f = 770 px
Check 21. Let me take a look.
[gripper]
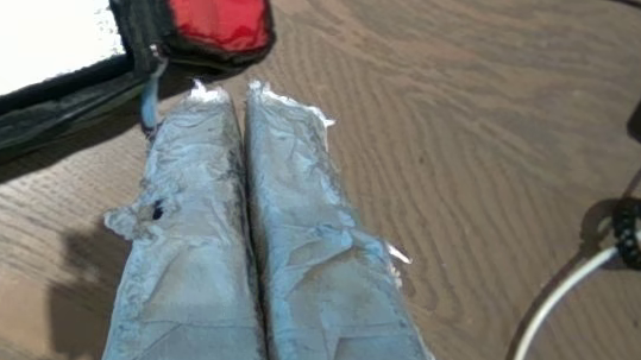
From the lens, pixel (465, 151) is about 66 centimeters away.
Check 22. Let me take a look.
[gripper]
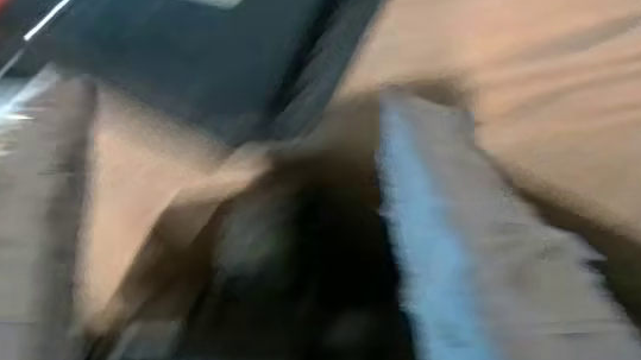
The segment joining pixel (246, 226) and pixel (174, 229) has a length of 15 centimeters.
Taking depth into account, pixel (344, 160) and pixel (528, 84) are 15 centimeters apart.
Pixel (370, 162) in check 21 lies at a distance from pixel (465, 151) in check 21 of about 8 centimeters.
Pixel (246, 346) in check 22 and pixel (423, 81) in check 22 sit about 24 centimeters from each other.
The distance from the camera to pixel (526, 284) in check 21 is 68 centimeters.
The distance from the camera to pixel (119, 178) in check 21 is 55 centimeters.
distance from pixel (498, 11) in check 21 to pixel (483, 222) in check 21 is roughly 17 centimeters
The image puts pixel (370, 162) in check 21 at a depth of 63 centimeters.
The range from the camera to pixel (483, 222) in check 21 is 66 centimeters.
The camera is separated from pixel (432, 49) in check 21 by 64 centimeters.
